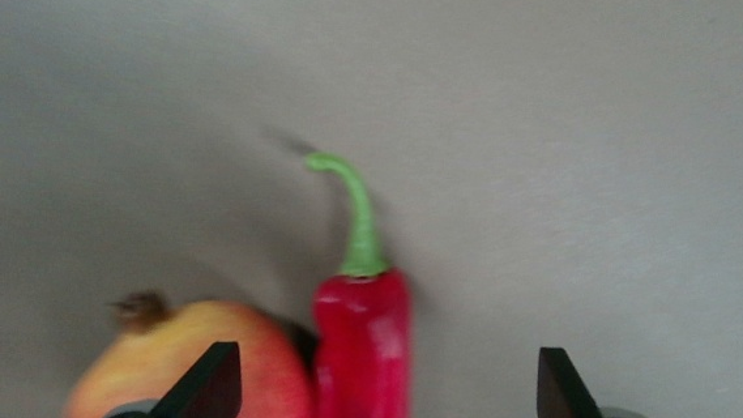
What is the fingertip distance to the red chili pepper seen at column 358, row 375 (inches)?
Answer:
~0.6 inches
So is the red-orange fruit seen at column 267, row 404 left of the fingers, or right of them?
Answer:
left
